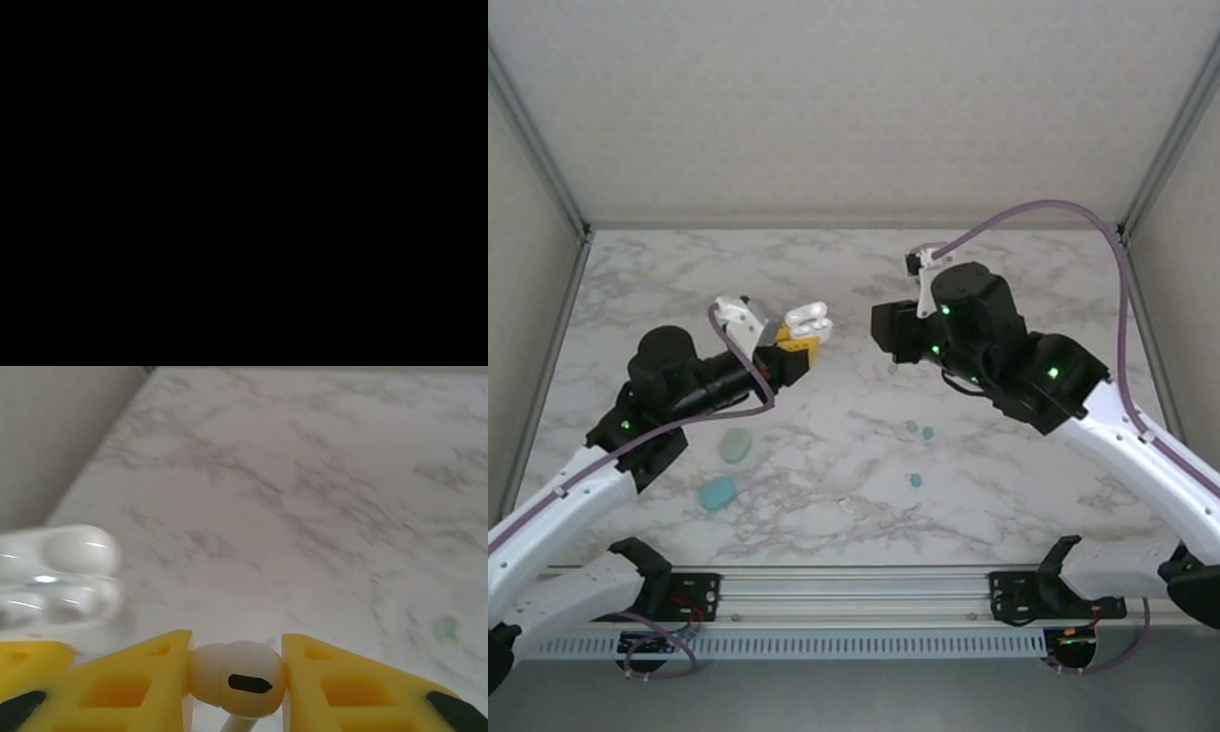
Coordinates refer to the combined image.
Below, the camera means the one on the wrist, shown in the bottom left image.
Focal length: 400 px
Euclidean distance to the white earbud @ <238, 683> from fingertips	1.3 centimeters.
